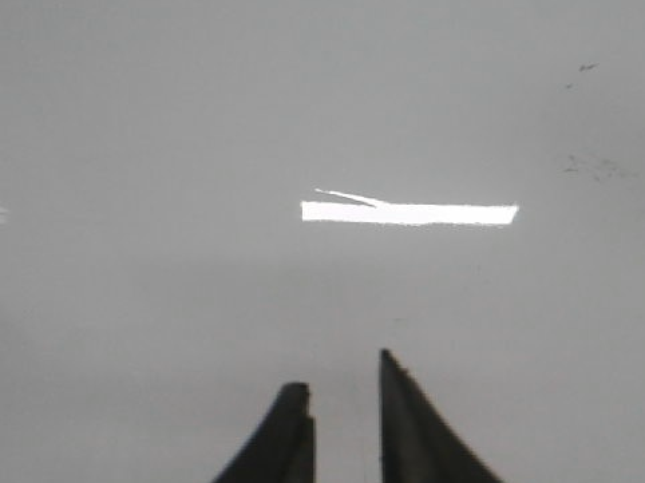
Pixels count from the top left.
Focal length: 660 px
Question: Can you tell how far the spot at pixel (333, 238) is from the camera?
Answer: Approx. 38.4 centimetres

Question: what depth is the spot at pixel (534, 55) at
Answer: Approx. 38.1 centimetres

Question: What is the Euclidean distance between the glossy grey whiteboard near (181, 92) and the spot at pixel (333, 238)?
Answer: Approx. 12.3 centimetres

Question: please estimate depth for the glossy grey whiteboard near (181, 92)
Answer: Approx. 38.8 centimetres

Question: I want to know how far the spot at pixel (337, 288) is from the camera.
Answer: Approx. 38.4 centimetres

